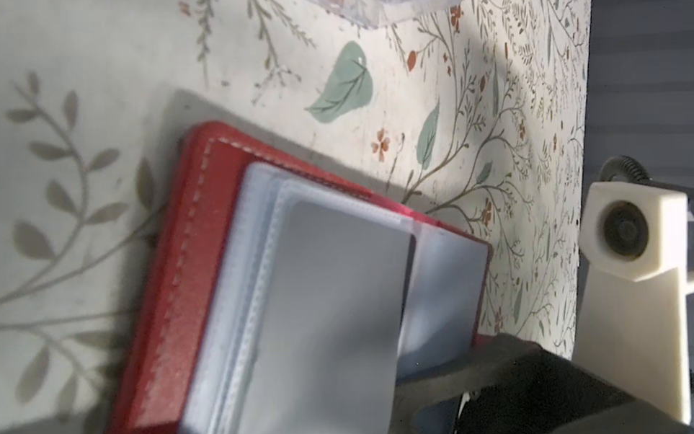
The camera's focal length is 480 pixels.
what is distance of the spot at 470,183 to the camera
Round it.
24 centimetres.

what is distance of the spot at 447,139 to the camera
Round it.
22 centimetres.

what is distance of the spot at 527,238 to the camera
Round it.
36 centimetres.

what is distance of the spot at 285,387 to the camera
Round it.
12 centimetres.

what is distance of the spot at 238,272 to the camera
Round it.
11 centimetres.

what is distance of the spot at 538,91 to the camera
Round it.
36 centimetres.

